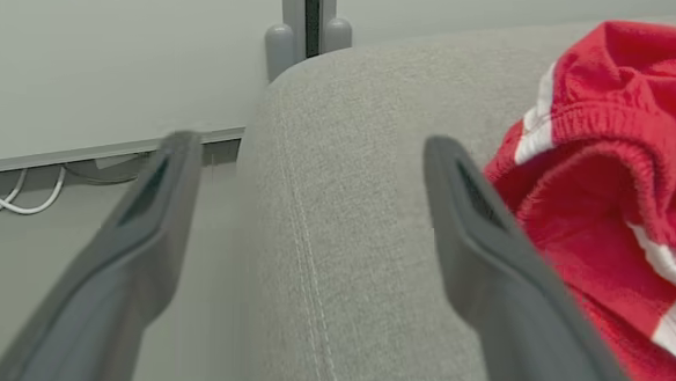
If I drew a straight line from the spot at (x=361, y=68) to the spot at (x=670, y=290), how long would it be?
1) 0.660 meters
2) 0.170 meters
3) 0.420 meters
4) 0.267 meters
4
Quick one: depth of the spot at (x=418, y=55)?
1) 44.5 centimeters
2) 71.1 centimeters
1
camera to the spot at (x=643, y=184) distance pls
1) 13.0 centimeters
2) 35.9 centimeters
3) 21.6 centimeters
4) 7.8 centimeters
3
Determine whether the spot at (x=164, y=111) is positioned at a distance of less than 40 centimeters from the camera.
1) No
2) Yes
1
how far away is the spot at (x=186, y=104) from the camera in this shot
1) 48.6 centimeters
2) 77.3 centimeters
2
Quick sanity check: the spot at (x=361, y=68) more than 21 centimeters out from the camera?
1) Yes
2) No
1
